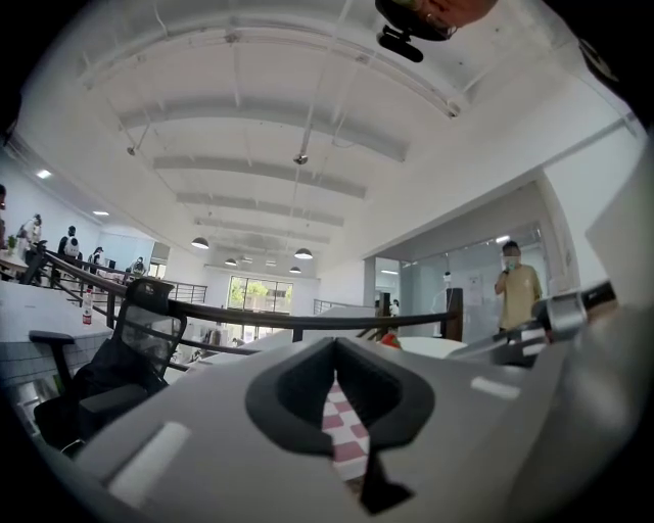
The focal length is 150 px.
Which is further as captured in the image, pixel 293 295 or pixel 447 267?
pixel 293 295

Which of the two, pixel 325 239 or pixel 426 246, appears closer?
pixel 426 246

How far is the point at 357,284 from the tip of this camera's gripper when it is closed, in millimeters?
3889

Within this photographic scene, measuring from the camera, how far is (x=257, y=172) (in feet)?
9.084

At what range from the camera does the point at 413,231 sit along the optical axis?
210.4 centimetres

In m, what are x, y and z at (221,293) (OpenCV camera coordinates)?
(-3.922, 1.156, 4.868)

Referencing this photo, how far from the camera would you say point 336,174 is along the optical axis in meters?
2.964

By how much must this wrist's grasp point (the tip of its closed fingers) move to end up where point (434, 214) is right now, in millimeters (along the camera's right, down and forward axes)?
(1318, -659, 1573)

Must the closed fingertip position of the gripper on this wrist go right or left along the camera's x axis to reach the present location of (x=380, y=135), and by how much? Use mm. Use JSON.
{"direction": "right", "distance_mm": 798}

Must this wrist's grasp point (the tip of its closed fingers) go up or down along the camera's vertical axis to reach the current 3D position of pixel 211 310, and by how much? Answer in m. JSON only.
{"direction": "down", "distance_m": 0.210}

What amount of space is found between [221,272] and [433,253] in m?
6.840

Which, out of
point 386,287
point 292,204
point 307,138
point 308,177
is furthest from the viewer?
point 386,287

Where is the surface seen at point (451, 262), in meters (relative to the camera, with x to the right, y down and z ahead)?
(2.934, 0.004, 3.170)

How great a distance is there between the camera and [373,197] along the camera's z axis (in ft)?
10.301

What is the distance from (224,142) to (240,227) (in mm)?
2849

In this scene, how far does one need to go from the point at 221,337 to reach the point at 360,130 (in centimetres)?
649.0

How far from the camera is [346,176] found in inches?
118.36

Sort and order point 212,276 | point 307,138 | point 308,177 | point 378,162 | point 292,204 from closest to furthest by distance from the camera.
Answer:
point 307,138 < point 378,162 < point 308,177 < point 292,204 < point 212,276

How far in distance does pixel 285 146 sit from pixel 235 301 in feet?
16.777

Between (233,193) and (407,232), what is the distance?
162.50 inches

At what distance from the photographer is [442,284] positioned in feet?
10.885

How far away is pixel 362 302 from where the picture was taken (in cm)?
359.6

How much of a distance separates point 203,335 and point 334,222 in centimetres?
563.7

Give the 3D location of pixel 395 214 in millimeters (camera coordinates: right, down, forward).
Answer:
(1122, -811, 2432)

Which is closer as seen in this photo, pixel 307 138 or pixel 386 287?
pixel 307 138

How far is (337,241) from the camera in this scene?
4963 mm

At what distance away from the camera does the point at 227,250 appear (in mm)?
5269
